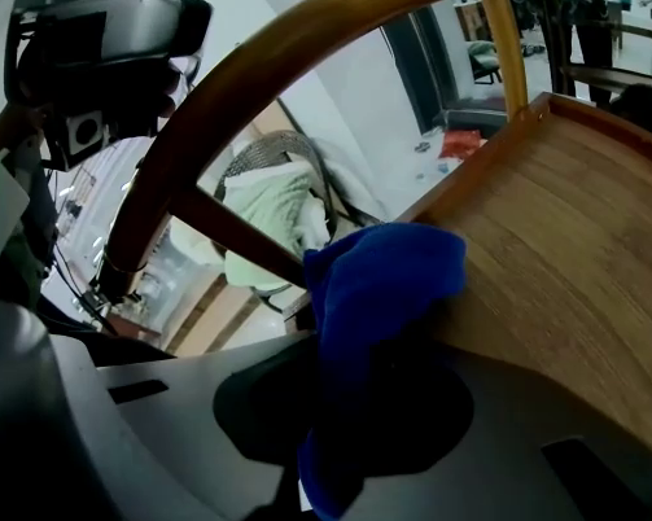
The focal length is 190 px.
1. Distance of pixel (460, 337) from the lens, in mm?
84 millimetres
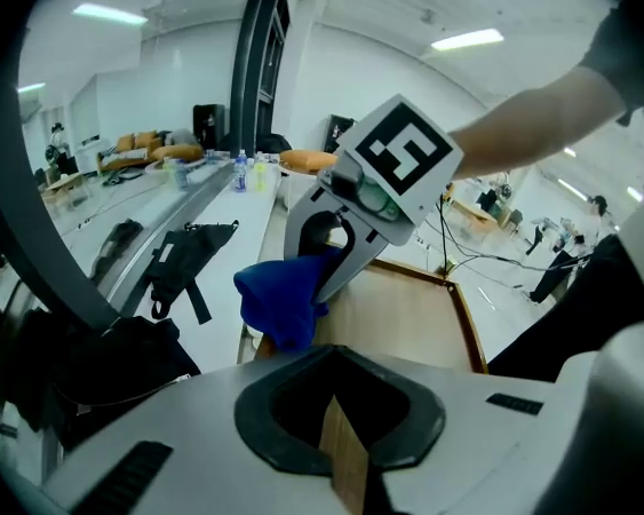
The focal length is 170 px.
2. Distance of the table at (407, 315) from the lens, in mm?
219 millimetres
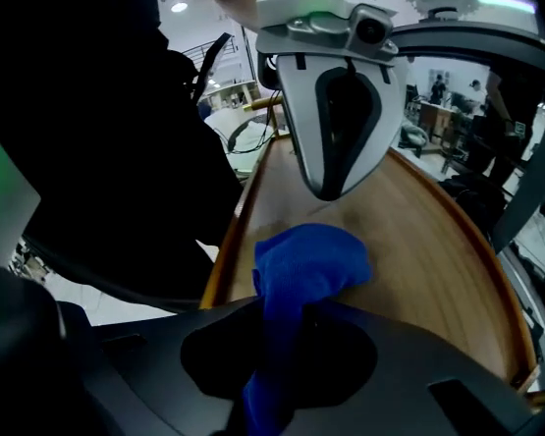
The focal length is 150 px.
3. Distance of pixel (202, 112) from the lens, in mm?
2429 millimetres
